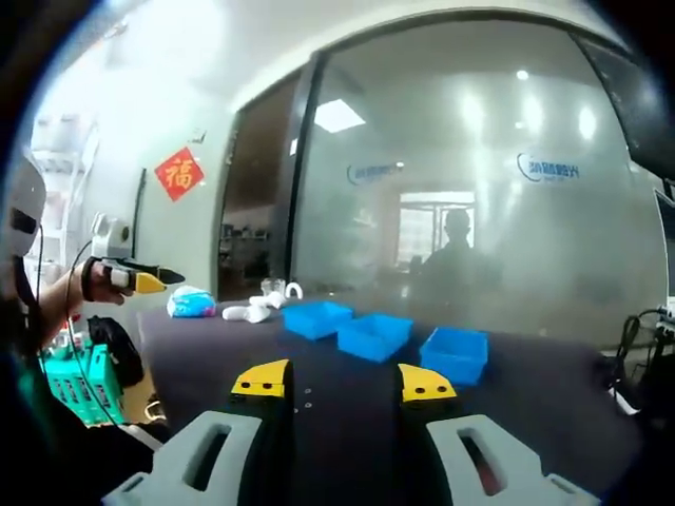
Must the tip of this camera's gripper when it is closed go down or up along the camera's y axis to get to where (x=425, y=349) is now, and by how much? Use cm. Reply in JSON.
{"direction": "down", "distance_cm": 9.9}

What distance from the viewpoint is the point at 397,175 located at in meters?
0.74

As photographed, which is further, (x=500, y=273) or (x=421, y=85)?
(x=421, y=85)

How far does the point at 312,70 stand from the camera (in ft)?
3.17

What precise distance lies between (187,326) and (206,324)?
0.05 metres

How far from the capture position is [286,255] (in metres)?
1.00

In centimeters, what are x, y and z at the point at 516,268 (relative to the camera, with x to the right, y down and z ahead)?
(49.5, 2.3, 52.8)

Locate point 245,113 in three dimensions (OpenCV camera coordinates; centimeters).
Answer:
(-92.3, -131.1, 151.6)

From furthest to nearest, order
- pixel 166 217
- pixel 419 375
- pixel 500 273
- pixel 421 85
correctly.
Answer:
pixel 166 217
pixel 421 85
pixel 500 273
pixel 419 375

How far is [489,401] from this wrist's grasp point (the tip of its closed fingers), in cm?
27.6

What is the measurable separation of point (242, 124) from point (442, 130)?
1.70 meters

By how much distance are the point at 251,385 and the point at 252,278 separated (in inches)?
62.22

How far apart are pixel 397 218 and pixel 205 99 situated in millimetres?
1920

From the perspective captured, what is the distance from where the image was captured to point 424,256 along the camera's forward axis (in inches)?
27.40

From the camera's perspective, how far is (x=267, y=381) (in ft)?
0.26

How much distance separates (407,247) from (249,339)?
1.812 feet

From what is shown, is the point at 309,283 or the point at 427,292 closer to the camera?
the point at 427,292

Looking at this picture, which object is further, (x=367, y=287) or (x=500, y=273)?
(x=367, y=287)

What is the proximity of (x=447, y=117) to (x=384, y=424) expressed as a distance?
2.888 ft

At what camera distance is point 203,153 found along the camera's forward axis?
136.3 centimetres

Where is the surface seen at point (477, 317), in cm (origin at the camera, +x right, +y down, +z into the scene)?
(39.6, 17.7, 59.4)

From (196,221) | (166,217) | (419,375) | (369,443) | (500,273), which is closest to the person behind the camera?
(419,375)

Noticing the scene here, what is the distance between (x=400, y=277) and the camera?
744 mm

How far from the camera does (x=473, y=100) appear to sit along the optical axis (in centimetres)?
56.4

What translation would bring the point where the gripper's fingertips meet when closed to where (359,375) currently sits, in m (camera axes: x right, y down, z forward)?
(0.006, 0.140, 0.215)

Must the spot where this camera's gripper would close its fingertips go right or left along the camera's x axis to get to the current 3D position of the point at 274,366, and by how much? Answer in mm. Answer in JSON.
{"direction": "left", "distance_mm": 47}

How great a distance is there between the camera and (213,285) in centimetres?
158.1
